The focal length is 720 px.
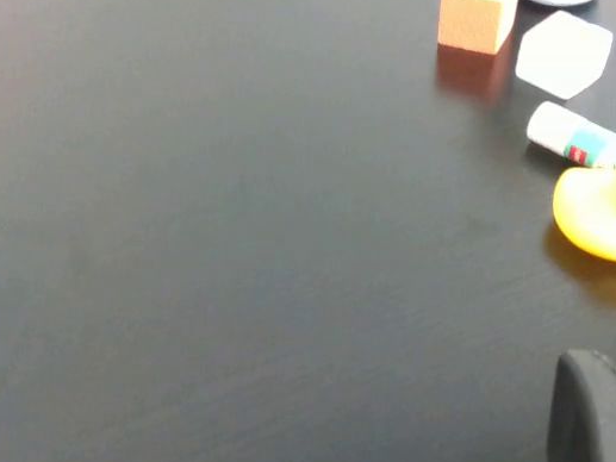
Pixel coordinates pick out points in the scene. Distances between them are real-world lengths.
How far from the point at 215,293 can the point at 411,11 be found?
10.31 inches

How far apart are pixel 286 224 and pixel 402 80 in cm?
13.3

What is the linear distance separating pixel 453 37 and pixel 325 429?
27.1cm

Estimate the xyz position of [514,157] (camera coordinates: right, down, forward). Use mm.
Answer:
(104, -37, 362)

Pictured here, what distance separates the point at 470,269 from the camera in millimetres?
310

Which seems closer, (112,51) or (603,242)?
(603,242)

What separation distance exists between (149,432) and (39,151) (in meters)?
0.191

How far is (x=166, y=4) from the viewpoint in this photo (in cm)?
50.4

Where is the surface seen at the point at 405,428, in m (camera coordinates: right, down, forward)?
(0.035, 0.070, 0.259)

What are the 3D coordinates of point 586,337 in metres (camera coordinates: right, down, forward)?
(0.109, 0.042, 0.281)

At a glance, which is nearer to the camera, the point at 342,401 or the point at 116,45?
the point at 342,401

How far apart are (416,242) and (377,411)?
0.088m

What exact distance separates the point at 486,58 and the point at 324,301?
20.8 cm

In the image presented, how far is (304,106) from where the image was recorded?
0.407 metres

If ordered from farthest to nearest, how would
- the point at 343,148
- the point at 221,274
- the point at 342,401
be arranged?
the point at 343,148
the point at 221,274
the point at 342,401

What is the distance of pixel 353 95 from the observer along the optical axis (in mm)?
411

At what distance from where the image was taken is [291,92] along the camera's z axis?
0.417 metres

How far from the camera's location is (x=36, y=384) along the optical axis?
28.5 cm

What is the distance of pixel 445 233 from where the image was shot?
327 mm

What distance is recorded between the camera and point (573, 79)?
387 mm

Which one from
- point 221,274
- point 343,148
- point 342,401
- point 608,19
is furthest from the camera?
point 608,19

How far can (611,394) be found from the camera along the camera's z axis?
0.096 m

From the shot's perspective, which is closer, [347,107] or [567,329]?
[567,329]
